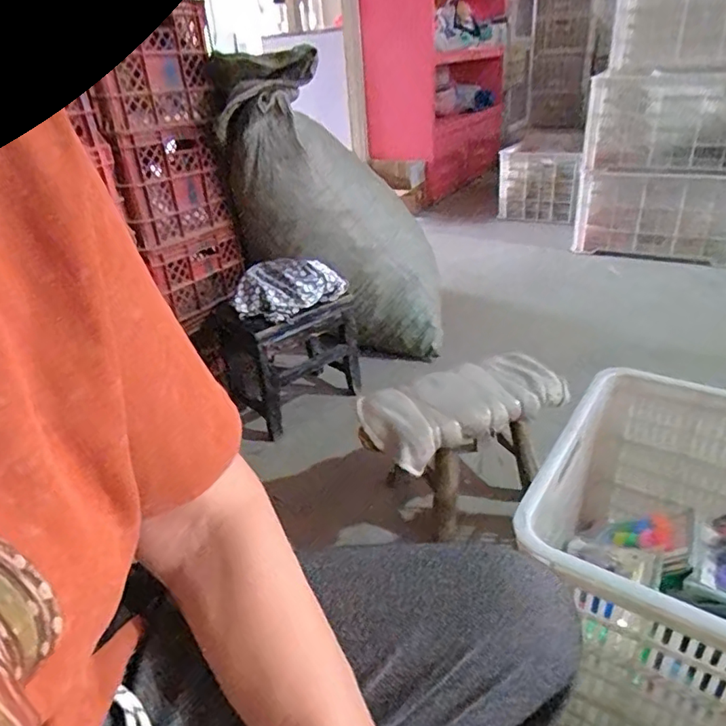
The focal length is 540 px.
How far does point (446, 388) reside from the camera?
0.940m

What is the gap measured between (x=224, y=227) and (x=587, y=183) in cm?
158.1

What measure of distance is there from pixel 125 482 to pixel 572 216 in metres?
2.407

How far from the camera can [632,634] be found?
550 millimetres

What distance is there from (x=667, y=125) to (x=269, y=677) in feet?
6.669

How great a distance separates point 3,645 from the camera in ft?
0.690

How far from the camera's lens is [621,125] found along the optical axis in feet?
6.409

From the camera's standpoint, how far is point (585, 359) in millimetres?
1667

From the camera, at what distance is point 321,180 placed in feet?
4.412

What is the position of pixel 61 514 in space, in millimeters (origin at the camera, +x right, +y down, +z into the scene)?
(-132, 66, 234)

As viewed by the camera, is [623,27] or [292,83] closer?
[292,83]

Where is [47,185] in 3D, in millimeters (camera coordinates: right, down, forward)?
(-127, -71, 216)

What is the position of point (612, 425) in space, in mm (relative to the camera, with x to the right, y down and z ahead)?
(405, 101, 873)

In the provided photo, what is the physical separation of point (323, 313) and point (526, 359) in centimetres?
46.5

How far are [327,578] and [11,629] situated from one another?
0.721 feet

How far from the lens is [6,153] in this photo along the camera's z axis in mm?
210

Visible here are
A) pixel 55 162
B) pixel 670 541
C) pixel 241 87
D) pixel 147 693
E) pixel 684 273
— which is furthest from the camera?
pixel 684 273

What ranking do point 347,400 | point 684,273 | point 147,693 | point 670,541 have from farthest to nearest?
point 684,273 > point 347,400 > point 670,541 > point 147,693

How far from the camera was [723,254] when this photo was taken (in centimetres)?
183.6

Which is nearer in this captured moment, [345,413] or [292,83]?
[292,83]

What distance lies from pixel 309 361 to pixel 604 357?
34.88 inches

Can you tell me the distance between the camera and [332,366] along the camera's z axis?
55.91 inches

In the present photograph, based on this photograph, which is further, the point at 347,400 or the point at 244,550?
the point at 347,400
